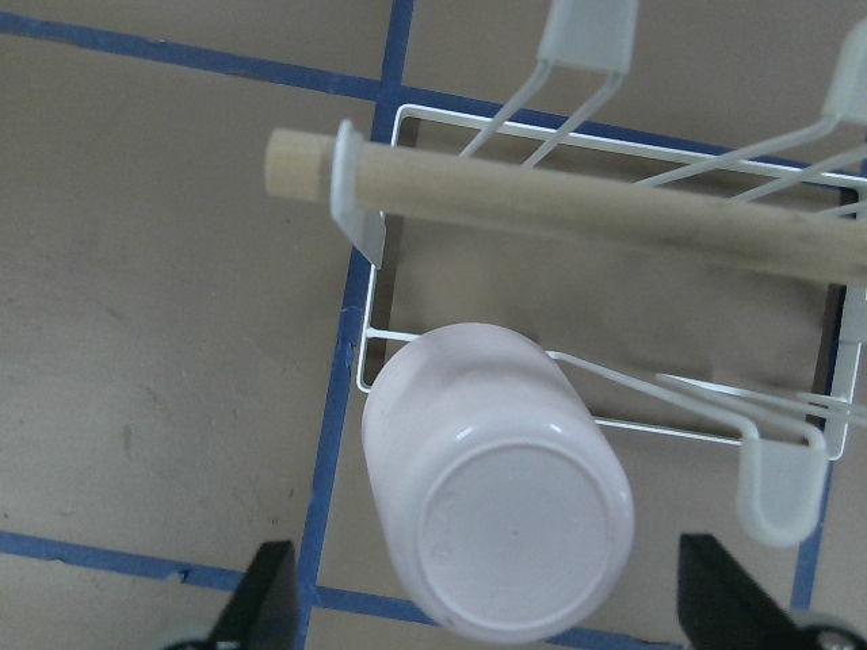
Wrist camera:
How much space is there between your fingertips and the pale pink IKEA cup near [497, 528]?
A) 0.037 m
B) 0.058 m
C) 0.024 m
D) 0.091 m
C) 0.024 m
